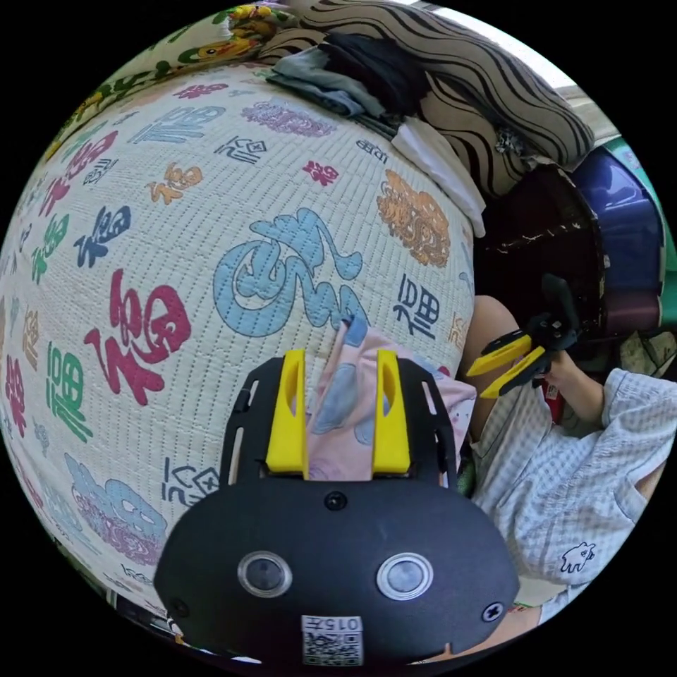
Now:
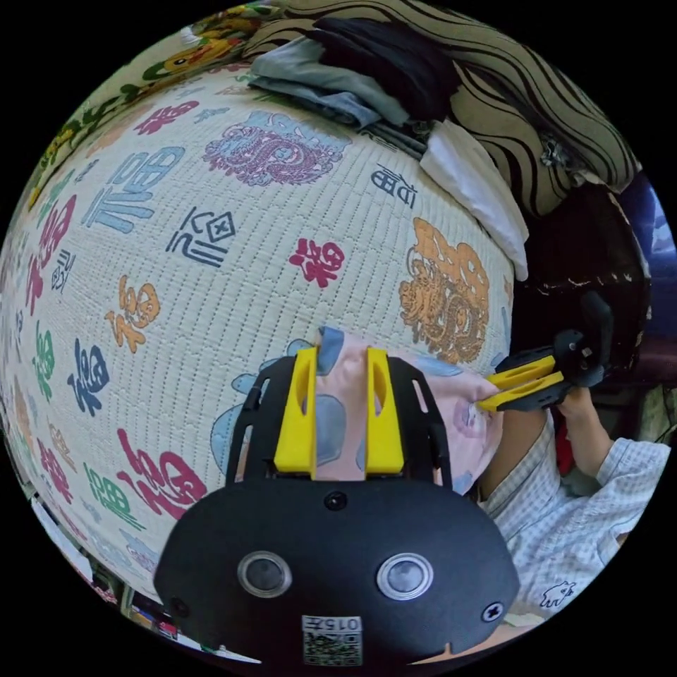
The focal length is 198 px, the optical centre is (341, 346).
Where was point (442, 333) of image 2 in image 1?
[412, 236]
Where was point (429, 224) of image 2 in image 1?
[397, 175]
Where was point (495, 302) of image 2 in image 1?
[454, 236]
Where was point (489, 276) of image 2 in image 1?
[447, 218]
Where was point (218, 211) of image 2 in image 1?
[254, 140]
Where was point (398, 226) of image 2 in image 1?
[374, 169]
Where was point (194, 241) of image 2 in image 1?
[236, 151]
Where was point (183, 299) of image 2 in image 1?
[223, 175]
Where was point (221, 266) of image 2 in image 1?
[255, 164]
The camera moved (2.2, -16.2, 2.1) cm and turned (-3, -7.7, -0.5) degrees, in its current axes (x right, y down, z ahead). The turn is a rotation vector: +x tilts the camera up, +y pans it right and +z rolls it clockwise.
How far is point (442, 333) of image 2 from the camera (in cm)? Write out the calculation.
In image 1: (412, 236)
Lens distortion: too large to triangulate
Depth by eye ~ 21.4 cm
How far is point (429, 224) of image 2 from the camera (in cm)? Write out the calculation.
In image 1: (397, 175)
Lens distortion: too large to triangulate
Depth by eye ~ 21.4 cm
